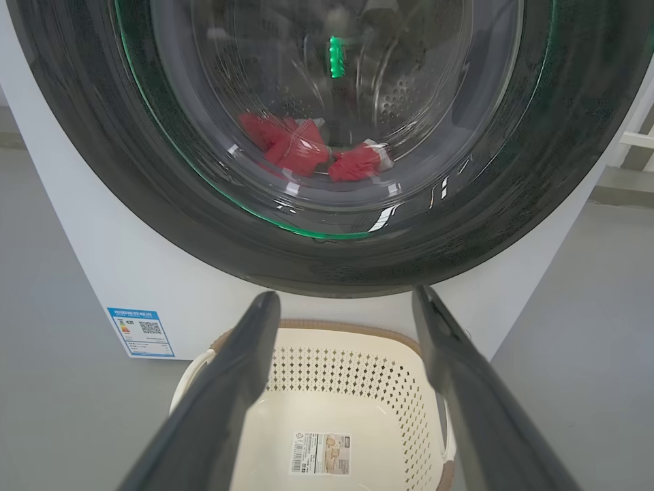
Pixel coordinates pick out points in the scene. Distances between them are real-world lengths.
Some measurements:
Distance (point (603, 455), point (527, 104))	50 centimetres
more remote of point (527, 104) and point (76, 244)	Point (76, 244)
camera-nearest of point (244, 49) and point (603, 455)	Point (244, 49)
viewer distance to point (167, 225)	33 centimetres
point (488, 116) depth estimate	28 centimetres
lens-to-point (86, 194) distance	34 centimetres
